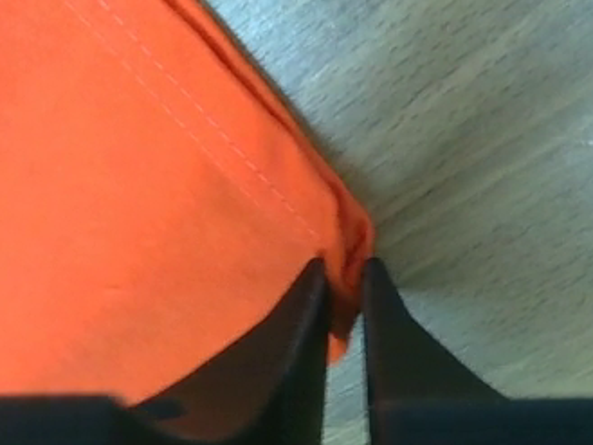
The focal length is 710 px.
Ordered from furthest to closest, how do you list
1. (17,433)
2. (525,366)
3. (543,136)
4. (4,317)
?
1. (4,317)
2. (525,366)
3. (543,136)
4. (17,433)

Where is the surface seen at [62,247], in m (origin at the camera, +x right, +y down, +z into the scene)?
(-0.053, 0.006, 0.167)

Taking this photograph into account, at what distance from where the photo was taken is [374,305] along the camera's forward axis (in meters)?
0.117

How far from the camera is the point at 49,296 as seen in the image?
0.175m

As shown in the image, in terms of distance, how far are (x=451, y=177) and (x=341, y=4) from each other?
4.0 centimetres

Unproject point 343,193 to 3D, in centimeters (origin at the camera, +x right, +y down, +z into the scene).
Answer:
(1.0, -0.6, 14.4)

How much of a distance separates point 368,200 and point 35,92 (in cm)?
7.3

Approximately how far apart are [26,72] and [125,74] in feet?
0.071

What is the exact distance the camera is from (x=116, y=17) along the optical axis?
141mm

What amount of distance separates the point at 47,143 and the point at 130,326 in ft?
0.154

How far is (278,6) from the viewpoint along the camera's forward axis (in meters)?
0.134

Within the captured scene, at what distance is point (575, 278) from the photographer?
0.142 metres

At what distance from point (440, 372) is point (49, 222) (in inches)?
4.25

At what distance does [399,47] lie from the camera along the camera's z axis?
0.431 feet

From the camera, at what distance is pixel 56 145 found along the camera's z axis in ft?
0.512

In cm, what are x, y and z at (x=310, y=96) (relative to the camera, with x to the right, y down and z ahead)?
(0.3, -2.5, 13.9)

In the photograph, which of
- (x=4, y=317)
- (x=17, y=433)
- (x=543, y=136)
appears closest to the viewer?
(x=17, y=433)

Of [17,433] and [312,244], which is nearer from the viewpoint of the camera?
[17,433]

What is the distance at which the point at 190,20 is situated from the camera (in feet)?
0.453

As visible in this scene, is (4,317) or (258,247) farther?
(4,317)

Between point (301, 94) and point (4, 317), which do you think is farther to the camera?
point (4, 317)

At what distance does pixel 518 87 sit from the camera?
12.9 cm
